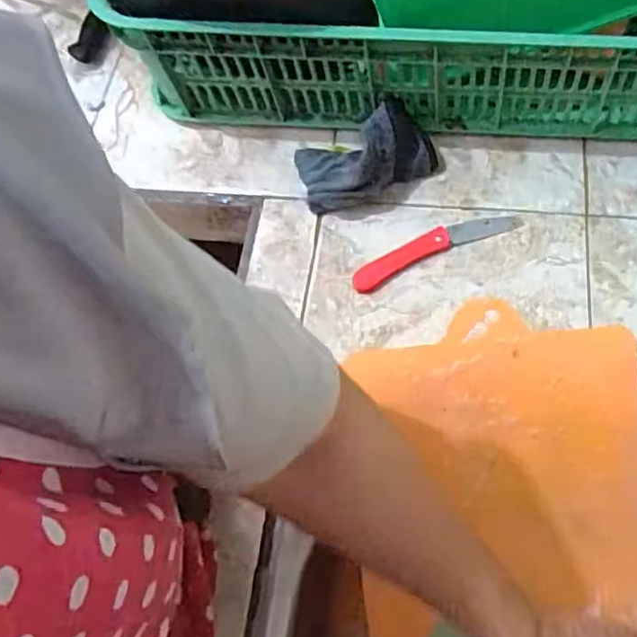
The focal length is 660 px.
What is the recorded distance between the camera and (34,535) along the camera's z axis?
207 mm

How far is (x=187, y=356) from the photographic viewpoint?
246 mm

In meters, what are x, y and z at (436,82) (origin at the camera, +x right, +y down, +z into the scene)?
(0.107, -0.215, 0.570)

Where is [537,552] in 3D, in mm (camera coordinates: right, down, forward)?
(184, 192, 545)

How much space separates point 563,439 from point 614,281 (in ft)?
0.484

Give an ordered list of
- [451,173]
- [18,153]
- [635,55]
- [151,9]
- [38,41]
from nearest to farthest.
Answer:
[18,153]
[38,41]
[635,55]
[151,9]
[451,173]

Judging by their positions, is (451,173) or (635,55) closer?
(635,55)

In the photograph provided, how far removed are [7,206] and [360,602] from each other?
43.6 cm

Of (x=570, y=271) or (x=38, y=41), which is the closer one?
(x=38, y=41)

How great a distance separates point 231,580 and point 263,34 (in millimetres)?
423

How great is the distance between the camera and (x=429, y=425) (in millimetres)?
531

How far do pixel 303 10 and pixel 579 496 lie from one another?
45.2 cm

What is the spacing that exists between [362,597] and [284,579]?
0.062 m

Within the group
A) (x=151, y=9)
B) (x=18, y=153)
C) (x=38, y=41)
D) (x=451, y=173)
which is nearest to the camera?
(x=18, y=153)

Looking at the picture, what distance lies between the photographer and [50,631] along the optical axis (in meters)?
0.211

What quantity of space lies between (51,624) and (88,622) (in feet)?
0.069

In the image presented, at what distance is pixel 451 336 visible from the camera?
520 millimetres

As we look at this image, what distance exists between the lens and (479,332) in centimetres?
51.5

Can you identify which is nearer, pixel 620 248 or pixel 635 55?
pixel 635 55

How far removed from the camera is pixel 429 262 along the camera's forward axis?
1.910 ft

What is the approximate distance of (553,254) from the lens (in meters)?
0.567

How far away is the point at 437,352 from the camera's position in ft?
1.709

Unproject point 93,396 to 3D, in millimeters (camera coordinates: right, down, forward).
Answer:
(-69, 23, 230)
